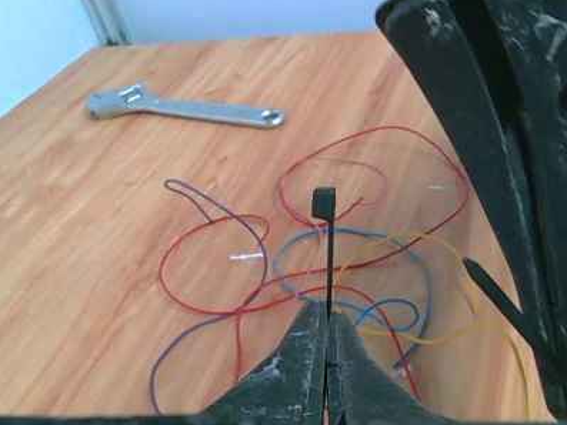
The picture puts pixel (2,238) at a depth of 47.5 cm.
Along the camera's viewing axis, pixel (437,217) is 37.1 cm out.
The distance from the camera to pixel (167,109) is 58.6 cm.
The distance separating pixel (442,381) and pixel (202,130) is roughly 35.5 cm.
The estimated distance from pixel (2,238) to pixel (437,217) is 35.1 cm.
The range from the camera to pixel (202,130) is 54.6 cm.
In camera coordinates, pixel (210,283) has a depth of 37.3 cm.
